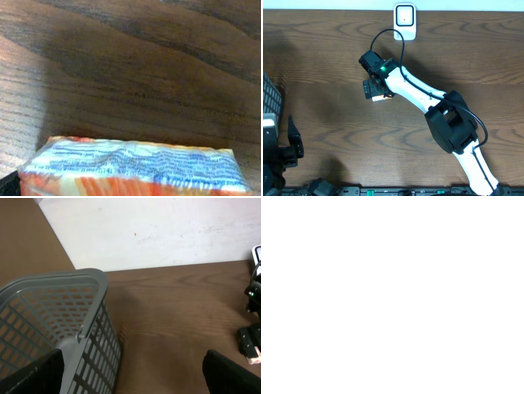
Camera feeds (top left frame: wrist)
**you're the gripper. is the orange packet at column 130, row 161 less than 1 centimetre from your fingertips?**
no

